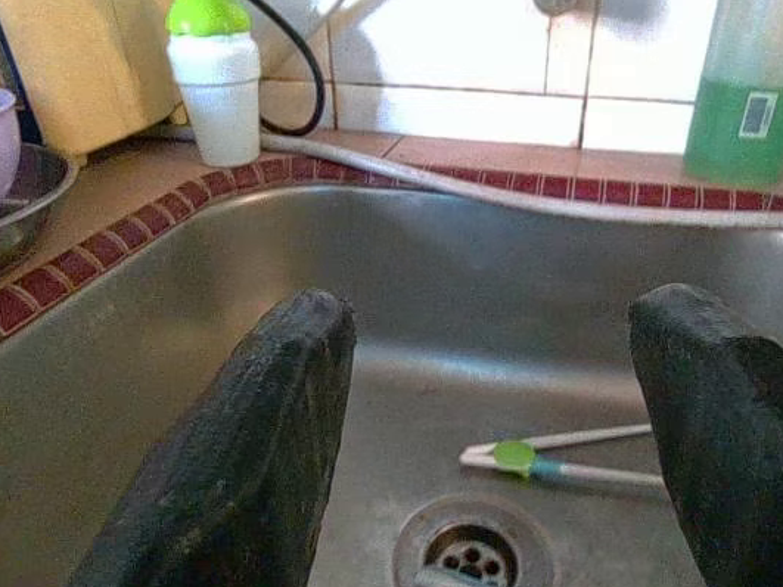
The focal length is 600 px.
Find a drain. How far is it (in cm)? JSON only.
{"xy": [478, 536], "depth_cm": 34.3}
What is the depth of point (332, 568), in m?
0.32
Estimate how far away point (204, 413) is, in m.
0.06
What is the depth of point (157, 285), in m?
0.33
